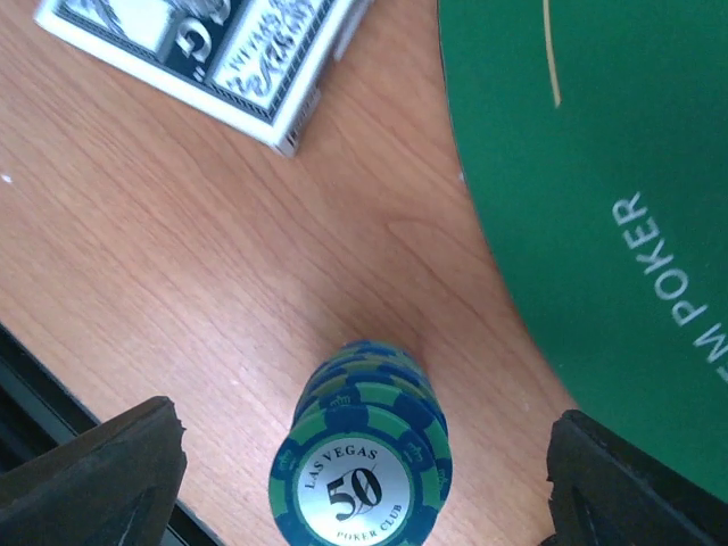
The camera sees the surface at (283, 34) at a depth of 135 mm.
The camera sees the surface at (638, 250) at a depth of 149 mm.
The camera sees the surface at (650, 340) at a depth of 149 mm.
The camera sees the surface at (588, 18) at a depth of 148 mm.
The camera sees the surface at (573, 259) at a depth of 150 mm.
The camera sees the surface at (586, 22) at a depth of 148 mm.
